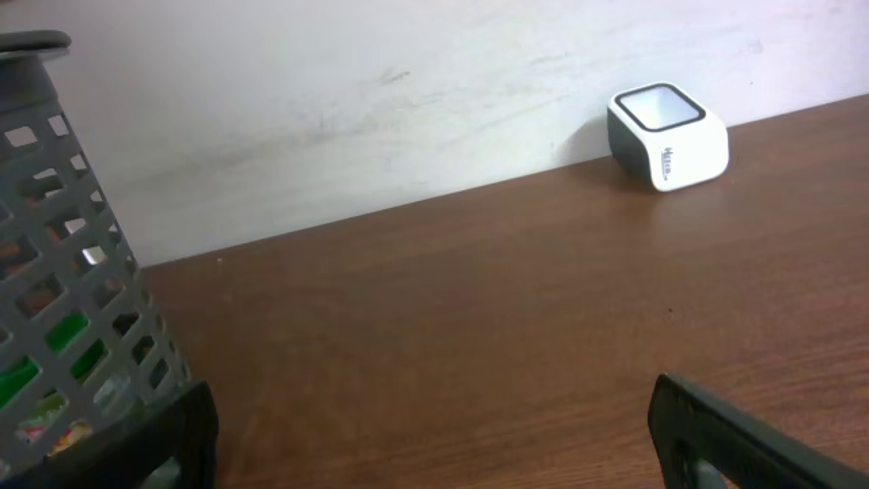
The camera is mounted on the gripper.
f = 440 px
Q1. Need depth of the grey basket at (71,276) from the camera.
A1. 232 mm

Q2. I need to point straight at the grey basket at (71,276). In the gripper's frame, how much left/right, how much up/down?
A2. 193 mm left / 44 mm down

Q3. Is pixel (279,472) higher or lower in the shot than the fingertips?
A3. lower

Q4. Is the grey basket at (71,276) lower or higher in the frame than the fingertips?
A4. higher

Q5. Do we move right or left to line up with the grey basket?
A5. left

